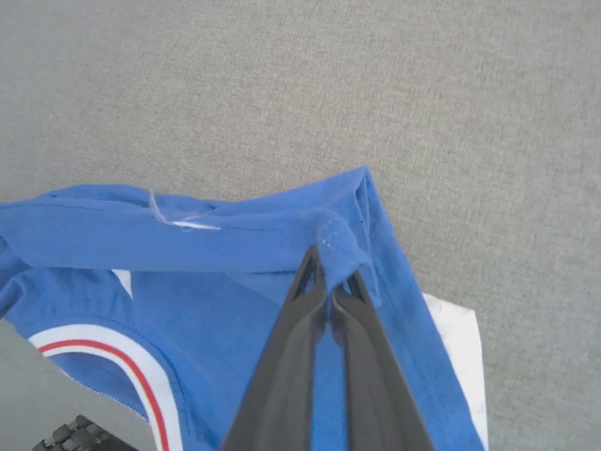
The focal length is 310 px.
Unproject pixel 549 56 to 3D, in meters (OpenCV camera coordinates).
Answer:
(0.156, -0.106, 0.181)

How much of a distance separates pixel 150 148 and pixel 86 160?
65mm

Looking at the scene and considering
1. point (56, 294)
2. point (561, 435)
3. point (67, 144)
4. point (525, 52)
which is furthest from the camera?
point (67, 144)

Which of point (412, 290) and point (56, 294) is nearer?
point (412, 290)

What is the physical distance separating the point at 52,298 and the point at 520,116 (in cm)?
33.3

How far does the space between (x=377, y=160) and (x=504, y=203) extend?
77 mm

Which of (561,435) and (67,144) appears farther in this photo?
(67,144)

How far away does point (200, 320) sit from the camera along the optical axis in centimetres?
19.9

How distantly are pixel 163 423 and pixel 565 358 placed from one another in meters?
0.23

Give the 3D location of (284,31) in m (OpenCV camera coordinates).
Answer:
(-0.012, -0.150, 0.238)

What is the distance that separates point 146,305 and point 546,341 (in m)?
0.24

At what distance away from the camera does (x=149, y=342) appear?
21.1cm

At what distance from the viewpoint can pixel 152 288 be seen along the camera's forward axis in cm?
21.2

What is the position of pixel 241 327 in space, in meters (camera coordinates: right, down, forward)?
(-0.035, 0.062, 0.190)

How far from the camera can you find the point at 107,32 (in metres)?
0.30

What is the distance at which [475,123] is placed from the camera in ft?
0.60

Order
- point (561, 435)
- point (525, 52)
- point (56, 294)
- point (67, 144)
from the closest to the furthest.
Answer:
point (561, 435)
point (525, 52)
point (56, 294)
point (67, 144)

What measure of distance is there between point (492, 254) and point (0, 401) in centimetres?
42.4

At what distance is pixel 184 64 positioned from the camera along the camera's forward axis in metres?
0.26

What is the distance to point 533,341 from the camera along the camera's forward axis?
155mm

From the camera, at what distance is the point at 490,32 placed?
7.67 inches

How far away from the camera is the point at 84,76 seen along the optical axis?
29.0cm

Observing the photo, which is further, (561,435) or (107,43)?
(107,43)
